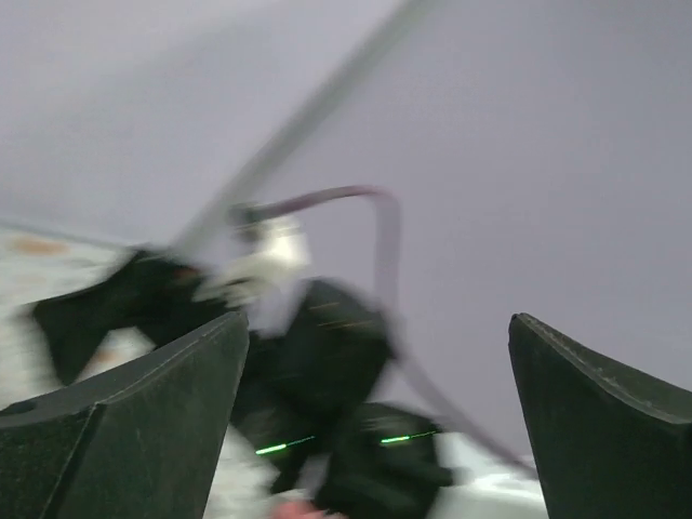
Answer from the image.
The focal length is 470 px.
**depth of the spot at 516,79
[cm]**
That's 70.3 cm.

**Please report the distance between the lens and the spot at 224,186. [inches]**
I'd say 36.5 in.

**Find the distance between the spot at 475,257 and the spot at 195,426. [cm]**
About 64.8 cm, straight-line.

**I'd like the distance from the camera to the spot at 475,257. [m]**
Estimated at 0.713 m.

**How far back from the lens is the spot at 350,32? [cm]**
Looks like 79.6 cm.

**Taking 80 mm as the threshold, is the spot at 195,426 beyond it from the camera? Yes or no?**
Yes.

